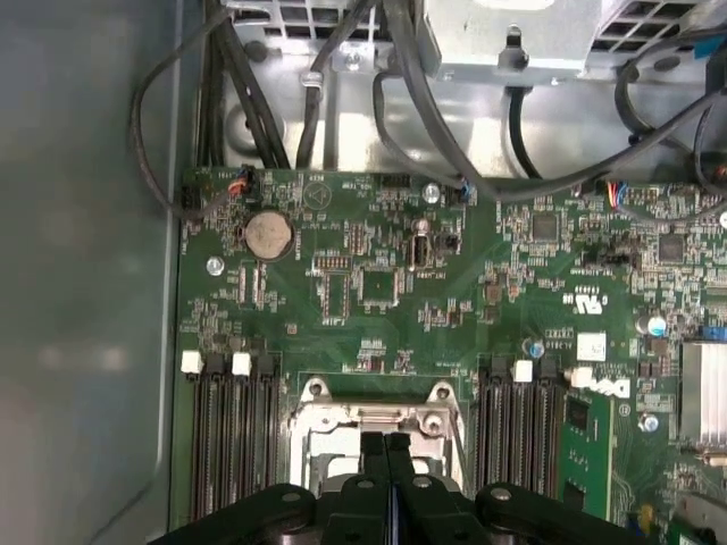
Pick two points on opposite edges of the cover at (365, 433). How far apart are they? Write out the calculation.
Physical size ≈ 7.6 cm
Endpoints: (289, 435), (464, 431)
Apparent size = √((464 − 289)² + (435 − 431)²) = 175 px
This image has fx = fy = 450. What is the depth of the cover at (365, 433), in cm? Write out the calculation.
Distance from the camera = focal length × physical size ÷ apparent size = 450 × 7.6 ÷ 175 = 19.5 cm
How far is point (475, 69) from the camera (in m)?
0.124
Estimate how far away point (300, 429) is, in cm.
19.5
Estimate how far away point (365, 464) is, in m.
0.129
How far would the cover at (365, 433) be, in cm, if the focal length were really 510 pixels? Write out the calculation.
Distance from the camera = focal length × physical size ÷ apparent size = 510 × 7.6 ÷ 175 = 22.1 cm
